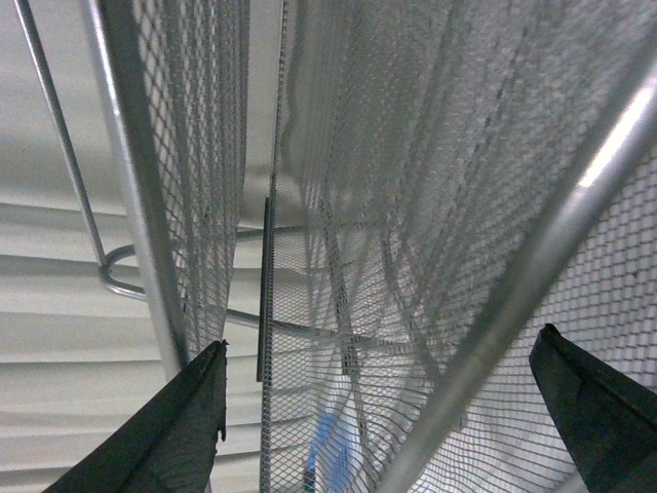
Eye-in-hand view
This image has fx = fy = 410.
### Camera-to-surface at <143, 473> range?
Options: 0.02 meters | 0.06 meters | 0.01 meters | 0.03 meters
0.06 meters

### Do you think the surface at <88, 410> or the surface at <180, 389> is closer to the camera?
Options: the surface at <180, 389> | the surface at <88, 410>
the surface at <180, 389>

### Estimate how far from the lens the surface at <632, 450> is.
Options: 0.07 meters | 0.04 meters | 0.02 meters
0.07 meters

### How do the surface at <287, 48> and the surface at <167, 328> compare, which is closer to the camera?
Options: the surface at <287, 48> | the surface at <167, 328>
the surface at <167, 328>

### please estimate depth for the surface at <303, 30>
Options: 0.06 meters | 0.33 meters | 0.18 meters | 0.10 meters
0.33 meters

